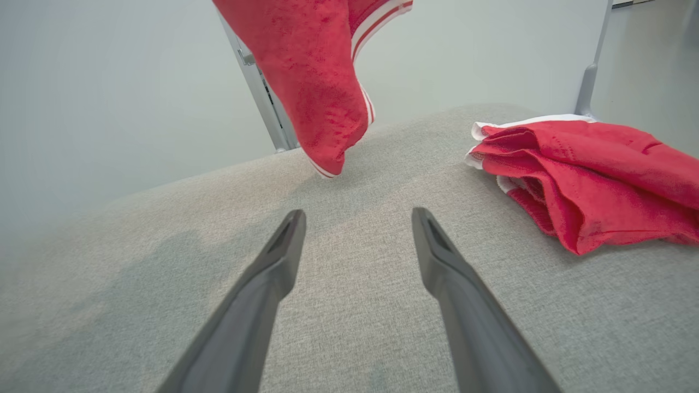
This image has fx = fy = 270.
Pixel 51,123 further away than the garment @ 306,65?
Yes.
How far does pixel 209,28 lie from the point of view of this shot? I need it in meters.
0.600 meters.
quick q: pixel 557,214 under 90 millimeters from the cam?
No.
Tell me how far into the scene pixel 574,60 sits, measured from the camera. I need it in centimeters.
80.1 centimeters.
